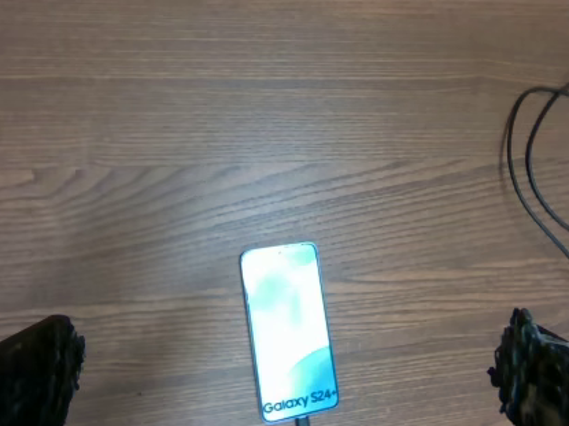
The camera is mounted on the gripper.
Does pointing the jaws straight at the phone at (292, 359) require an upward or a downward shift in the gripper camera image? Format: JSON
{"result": "down"}

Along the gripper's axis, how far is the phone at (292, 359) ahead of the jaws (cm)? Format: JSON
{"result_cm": 23.0}

